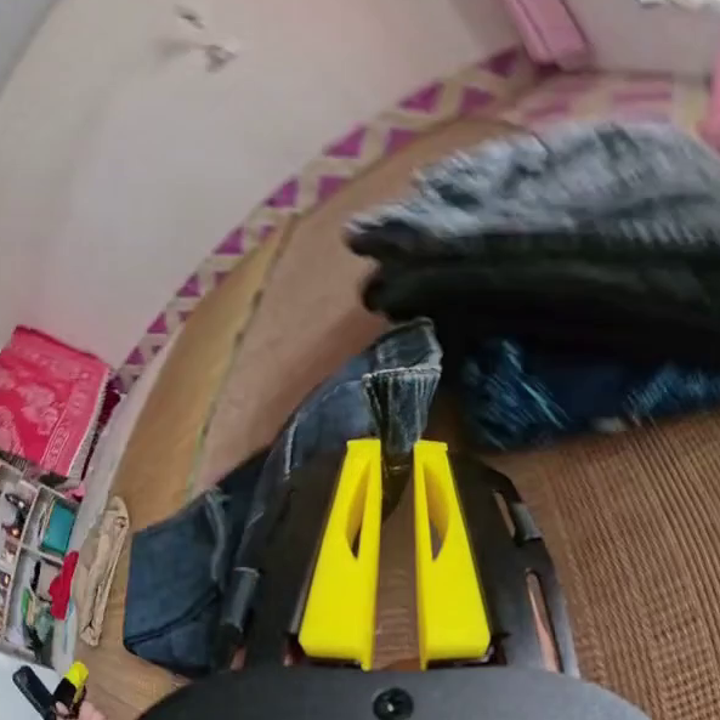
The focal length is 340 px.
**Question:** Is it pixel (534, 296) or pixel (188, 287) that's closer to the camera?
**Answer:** Pixel (534, 296)

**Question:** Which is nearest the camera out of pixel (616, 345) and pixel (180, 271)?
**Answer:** Pixel (616, 345)

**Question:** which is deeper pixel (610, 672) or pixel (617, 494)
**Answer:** Pixel (617, 494)

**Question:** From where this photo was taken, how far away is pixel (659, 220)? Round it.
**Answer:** 20 cm

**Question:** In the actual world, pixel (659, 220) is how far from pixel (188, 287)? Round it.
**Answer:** 234 cm

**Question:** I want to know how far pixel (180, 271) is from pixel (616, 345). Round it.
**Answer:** 231 cm

